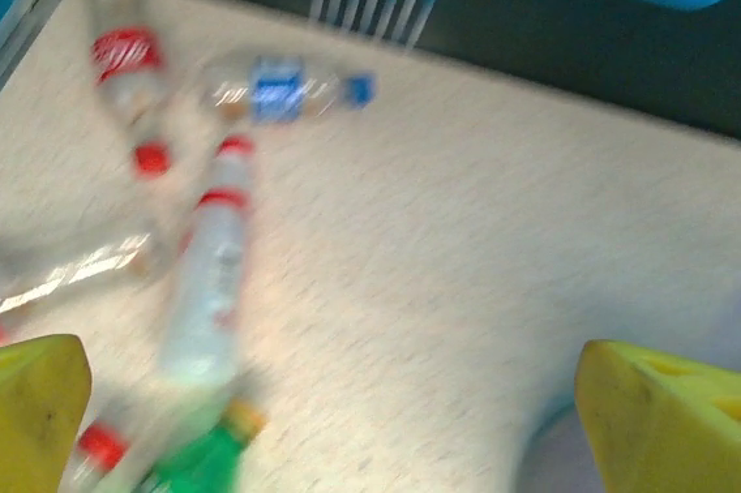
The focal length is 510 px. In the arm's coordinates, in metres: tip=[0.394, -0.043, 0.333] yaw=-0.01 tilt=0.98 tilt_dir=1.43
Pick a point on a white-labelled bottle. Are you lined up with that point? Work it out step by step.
White-labelled bottle: pixel (209, 284)
Where the gripper would land, going straight down: (254, 427)
Offset right in the picture ≈ -0.039 m
Offset up in the picture ≈ 0.090 m
Picture right, in the arm's axes = (cos(yaw), sin(yaw)) = (cos(-0.01), sin(-0.01)) = (1.000, -0.010)
Picture up, in the arm's axes = (-sin(yaw), cos(yaw)) = (0.010, 1.000)
Move = offset right * picture right + offset up * picture up = -0.039 * (1.000, -0.010) + 0.090 * (0.010, 1.000) = (-0.038, 0.090) m
New position = tip + move = (0.394, -0.043) + (-0.038, 0.090) = (0.356, 0.047) m
Distance to move = sqrt((-0.038)^2 + 0.090^2) = 0.098 m
Lined up (within 0.02 m)? 0.098 >= 0.02, so no
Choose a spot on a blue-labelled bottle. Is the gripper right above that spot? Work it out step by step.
Blue-labelled bottle: pixel (278, 91)
Where the gripper would land, going straight down: (254, 427)
Offset right in the picture ≈ 0.001 m
Offset up in the picture ≈ 0.266 m
Picture right, in the arm's axes = (cos(yaw), sin(yaw)) = (cos(-0.01), sin(-0.01)) = (1.000, -0.010)
Picture up, in the arm's axes = (-sin(yaw), cos(yaw)) = (0.010, 1.000)
Move = offset right * picture right + offset up * picture up = 0.001 * (1.000, -0.010) + 0.266 * (0.010, 1.000) = (0.004, 0.266) m
New position = tip + move = (0.394, -0.043) + (0.004, 0.266) = (0.398, 0.223) m
Distance to move = sqrt(0.004^2 + 0.266^2) = 0.266 m
Lined up (within 0.02 m)? 0.266 >= 0.02, so no
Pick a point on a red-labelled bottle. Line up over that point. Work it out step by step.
Red-labelled bottle: pixel (121, 63)
Where the gripper would land, going straight down: (254, 427)
Offset right in the picture ≈ -0.134 m
Offset up in the picture ≈ 0.278 m
Picture right, in the arm's axes = (cos(yaw), sin(yaw)) = (cos(-0.01), sin(-0.01)) = (1.000, -0.010)
Picture up, in the arm's axes = (-sin(yaw), cos(yaw)) = (0.010, 1.000)
Move = offset right * picture right + offset up * picture up = -0.134 * (1.000, -0.010) + 0.278 * (0.010, 1.000) = (-0.131, 0.279) m
New position = tip + move = (0.394, -0.043) + (-0.131, 0.279) = (0.263, 0.236) m
Distance to move = sqrt((-0.131)^2 + 0.279^2) = 0.308 m
Lined up already (within 0.02 m)? 0.308 >= 0.02, so no
